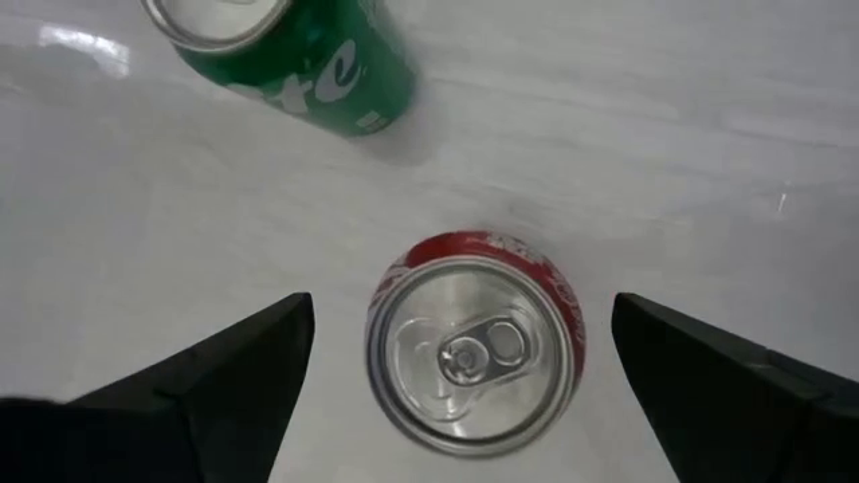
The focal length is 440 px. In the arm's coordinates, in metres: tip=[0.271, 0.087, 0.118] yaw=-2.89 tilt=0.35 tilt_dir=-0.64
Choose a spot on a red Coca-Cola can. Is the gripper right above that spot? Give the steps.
Red Coca-Cola can: at (473, 352)
Going straight down, the gripper lands at: (475, 308)
Error right in the image: about -0.001 m
Error up in the image: about -0.012 m
Image right, in the arm's axes = (cos(yaw), sin(yaw)) = (cos(-2.89), sin(-2.89)) = (-0.969, -0.249)
Image up, in the arm's axes = (-sin(yaw), cos(yaw)) = (0.249, -0.969)
Move = error right * image right + error up * image up = -0.001 * (-0.969, -0.249) + (-0.012) * (0.249, -0.969) = (-0.002, 0.012) m
Target = tip + move = (0.271, 0.087) + (-0.002, 0.012) = (0.269, 0.099) m
Length of the move = sqrt((-0.002)^2 + 0.012^2) = 0.012 m
Lined up (within 0.02 m)? 0.012 < 0.02, so yes
